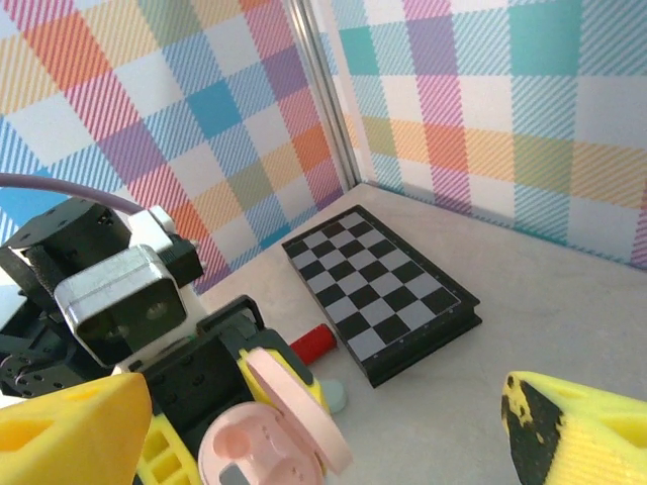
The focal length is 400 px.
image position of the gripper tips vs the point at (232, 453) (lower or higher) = higher
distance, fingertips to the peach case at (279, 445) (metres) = 0.09
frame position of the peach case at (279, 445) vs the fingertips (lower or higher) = lower
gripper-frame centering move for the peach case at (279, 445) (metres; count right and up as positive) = (-0.02, -0.07)
